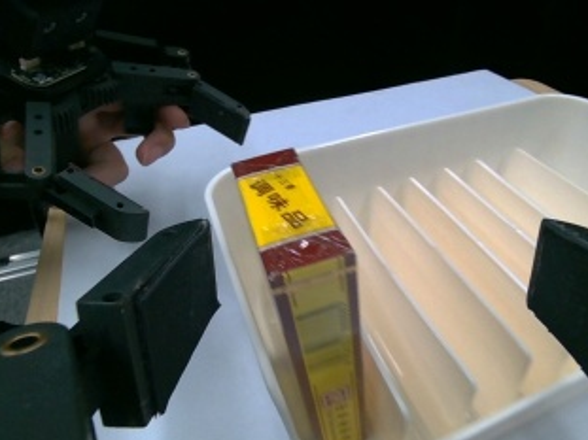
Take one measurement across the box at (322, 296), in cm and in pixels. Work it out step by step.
Actual size ≈ 2.2 cm
Opposite edges: (278, 310), (356, 287)
Apparent size = √((356 − 278)² + (310 − 287)²) = 81 px
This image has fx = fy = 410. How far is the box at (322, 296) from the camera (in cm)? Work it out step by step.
Depth = focal length × actual size ÷ apparent size = 410 × 2.2 ÷ 81 = 11.1 cm
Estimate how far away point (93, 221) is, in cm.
19.5
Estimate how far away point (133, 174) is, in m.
0.366
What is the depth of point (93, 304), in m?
0.063
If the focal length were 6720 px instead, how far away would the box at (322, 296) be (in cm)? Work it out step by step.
Depth = focal length × actual size ÷ apparent size = 6720 × 2.2 ÷ 81 = 182.5 cm
